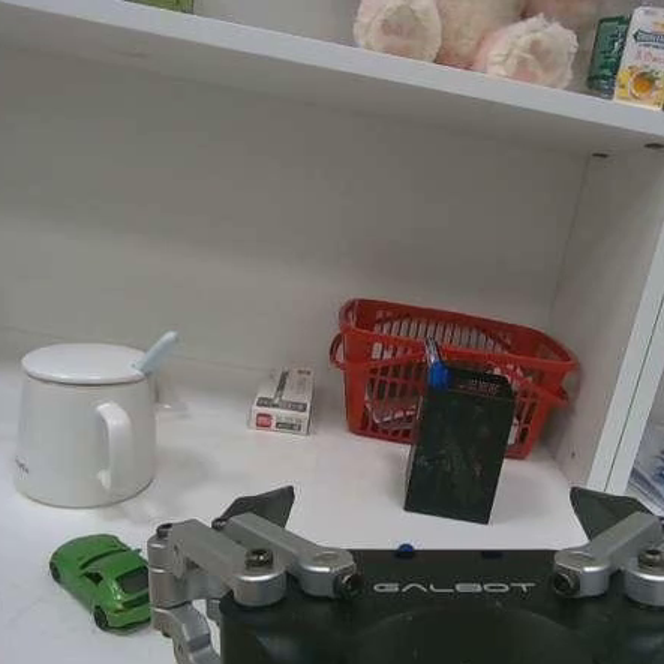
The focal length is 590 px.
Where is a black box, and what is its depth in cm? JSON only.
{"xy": [459, 448], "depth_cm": 45.1}
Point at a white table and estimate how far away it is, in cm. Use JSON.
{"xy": [309, 486], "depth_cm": 47.7}
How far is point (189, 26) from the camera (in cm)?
41.8
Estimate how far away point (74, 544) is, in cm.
33.3
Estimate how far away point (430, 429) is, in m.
0.45
